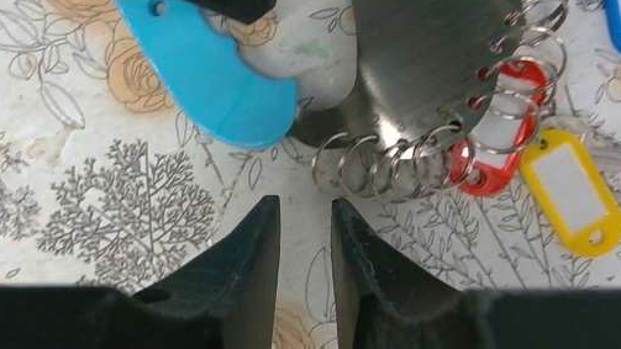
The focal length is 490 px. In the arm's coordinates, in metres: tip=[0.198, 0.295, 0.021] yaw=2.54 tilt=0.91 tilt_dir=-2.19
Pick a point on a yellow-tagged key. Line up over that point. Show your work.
Yellow-tagged key: pixel (567, 184)
Where the gripper would land: (303, 205)
Error right in the image ≈ 0.091 m
Error up in the image ≈ 0.008 m
Image right, in the arm's axes = (cos(yaw), sin(yaw)) = (cos(2.54), sin(2.54)) = (-0.824, 0.566)
Image up, in the arm's axes = (-sin(yaw), cos(yaw)) = (-0.566, -0.824)
Move = error right × image right + error up × image up = 0.091 × (-0.824, 0.566) + 0.008 × (-0.566, -0.824) = (-0.080, 0.045) m
Target = tip + move = (0.198, 0.295) + (-0.080, 0.045) = (0.118, 0.340) m
Distance to move = √((-0.080)² + 0.045²) = 0.092 m
Already lined up (within 0.02 m)? 0.092 ≥ 0.02, so no
